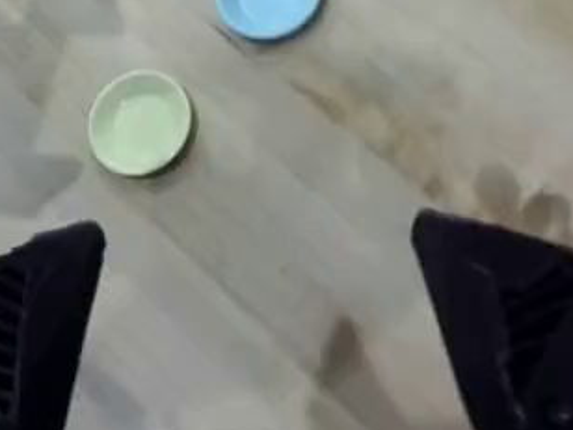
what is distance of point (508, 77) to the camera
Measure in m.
0.446 meters
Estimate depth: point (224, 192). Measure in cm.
47.0 centimeters
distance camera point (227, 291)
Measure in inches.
18.0 inches
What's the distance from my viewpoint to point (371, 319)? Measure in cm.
43.5 centimeters
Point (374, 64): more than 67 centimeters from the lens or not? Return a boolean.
false
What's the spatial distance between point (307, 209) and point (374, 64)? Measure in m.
0.110 meters
